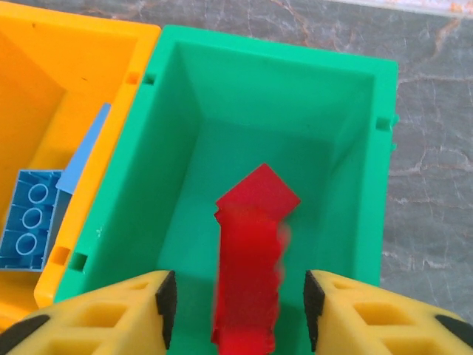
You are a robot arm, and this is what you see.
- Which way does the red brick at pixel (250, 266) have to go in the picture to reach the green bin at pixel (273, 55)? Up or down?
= up
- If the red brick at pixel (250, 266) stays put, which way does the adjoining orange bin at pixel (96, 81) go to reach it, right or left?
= right
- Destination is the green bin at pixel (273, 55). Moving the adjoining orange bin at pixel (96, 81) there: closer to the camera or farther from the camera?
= closer
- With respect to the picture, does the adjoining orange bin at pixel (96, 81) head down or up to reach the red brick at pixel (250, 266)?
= down
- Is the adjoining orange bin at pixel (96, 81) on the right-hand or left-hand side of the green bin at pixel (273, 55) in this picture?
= left
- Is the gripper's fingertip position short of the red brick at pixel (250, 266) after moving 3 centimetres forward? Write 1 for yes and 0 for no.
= 1
